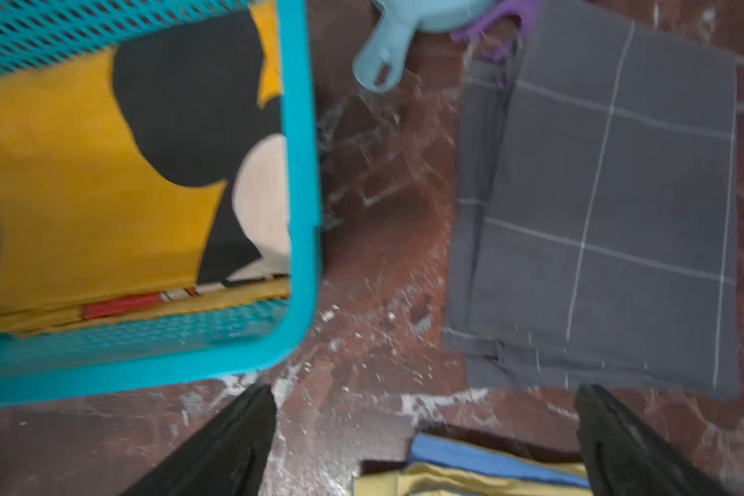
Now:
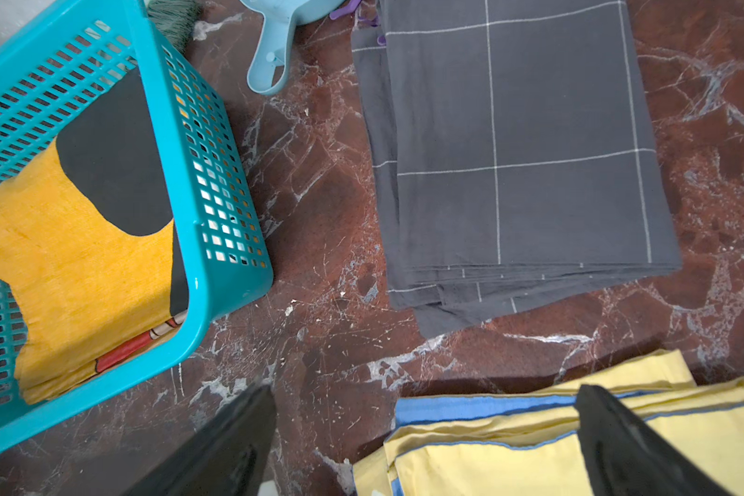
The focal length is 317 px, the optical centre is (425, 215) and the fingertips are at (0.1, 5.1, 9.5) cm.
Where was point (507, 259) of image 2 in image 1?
[576, 337]
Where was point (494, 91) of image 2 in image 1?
[600, 173]
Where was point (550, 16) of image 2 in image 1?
[668, 123]
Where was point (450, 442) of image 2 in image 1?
[464, 492]
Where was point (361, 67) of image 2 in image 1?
[468, 98]
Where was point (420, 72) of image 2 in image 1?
[537, 130]
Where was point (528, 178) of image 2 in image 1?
[612, 267]
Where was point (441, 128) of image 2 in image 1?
[541, 189]
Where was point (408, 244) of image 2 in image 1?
[481, 292]
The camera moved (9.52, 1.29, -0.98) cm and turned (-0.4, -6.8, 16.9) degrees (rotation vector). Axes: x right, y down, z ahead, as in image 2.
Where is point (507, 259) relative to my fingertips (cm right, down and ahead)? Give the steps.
In image 1: (576, 337)
Lens distortion: small
Without the rotation = (576, 337) rotated by (0.4, 6.8, -16.9) degrees = (656, 285)
Disparity in x = 656 - 507 = 149 px
Pixels from centre = 656 - 425 = 231 px
Depth = (focal length * move right - pixels from centre * move ahead) / disparity = (317 * 9.52 - 231 * (-0.98)) / 149 = (3017.84 - (-226.38)) / 149 = 3244.22 / 149 = 21.8 cm
Right of the camera ≈ 5.7 cm
Down from the camera ≈ 2.8 cm
From the fingertips = (right, down, depth) - fingertips = (5.7, 2.8, 21.8) - (0.1, 5.1, 9.5) = (5.6, -2.3, 12.3) cm
Between the fingers? no
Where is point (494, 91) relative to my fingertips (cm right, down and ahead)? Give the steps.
In image 1: (600, 173)
Lens distortion: small
Without the rotation = (600, 173) rotated by (0.4, 6.8, -16.9) degrees = (630, 109)
Disparity in x = 630 - 494 = 136 px
Pixels from centre = 630 - 425 = 205 px
Depth = (focal length * move right - pixels from centre * move ahead) / disparity = (317 * 9.52 - 205 * (-0.98)) / 136 = (3017.84 - (-200.9)) / 136 = 3218.74 / 136 = 23.7 cm
Right of the camera ≈ 5.2 cm
Down from the camera ≈ -8.6 cm
From the fingertips = (right, down, depth) - fingertips = (5.2, -8.6, 23.7) - (0.1, 5.1, 9.5) = (5.1, -13.7, 14.2) cm
Between the fingers? no
